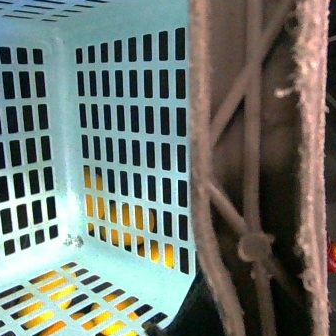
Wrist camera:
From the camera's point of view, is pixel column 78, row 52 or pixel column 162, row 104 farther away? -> Of pixel column 162, row 104 and pixel column 78, row 52, the more distant from the viewpoint is pixel column 78, row 52.
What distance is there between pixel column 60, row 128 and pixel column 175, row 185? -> A string stretched from pixel column 60, row 128 to pixel column 175, row 185 would measure 4.9 inches.
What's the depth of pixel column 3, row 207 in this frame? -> The camera is separated from pixel column 3, row 207 by 13.3 inches.
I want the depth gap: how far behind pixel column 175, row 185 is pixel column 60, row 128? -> The depth of pixel column 60, row 128 minus the depth of pixel column 175, row 185 comes out to 2.2 inches.
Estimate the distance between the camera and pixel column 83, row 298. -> The z-distance from the camera to pixel column 83, row 298 is 12.5 inches.
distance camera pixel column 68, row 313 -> The depth at pixel column 68, row 313 is 12.0 inches.
